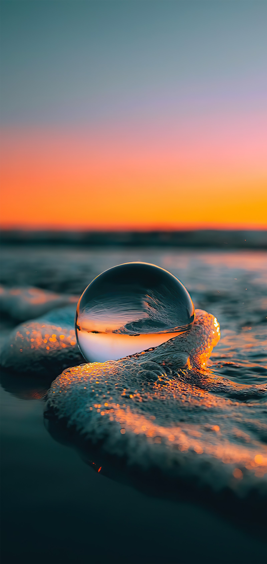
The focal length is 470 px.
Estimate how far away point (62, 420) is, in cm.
24.7
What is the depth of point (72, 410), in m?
0.25
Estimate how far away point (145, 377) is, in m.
0.28
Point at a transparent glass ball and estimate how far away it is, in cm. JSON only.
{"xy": [131, 312], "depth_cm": 30.6}
